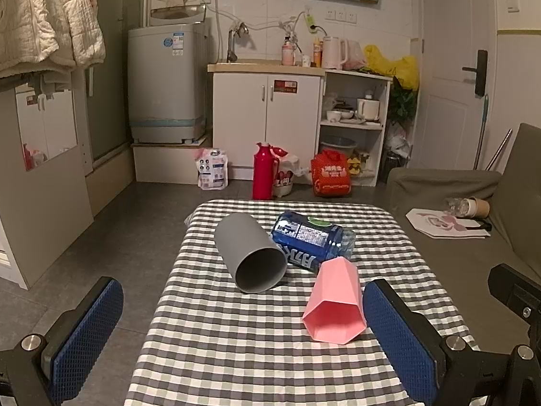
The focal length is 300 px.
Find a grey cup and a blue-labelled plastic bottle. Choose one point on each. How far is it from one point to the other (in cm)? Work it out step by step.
Grey cup: at (256, 263), depth: about 40.8 cm
Blue-labelled plastic bottle: at (309, 241), depth: about 38.1 cm
Difference across the image: about 7.7 cm
Depth difference = 40.8 - 38.1 = 2.7 cm
Straight-line distance = sqrt(difference across the image^2 + depth difference^2) = sqrt(7.7^2 + 2.7^2) = 8.2 cm
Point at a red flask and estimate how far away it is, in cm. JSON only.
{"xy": [265, 161], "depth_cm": 162.1}
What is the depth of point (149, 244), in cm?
134.1
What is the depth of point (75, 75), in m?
1.229
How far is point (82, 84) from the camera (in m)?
1.301
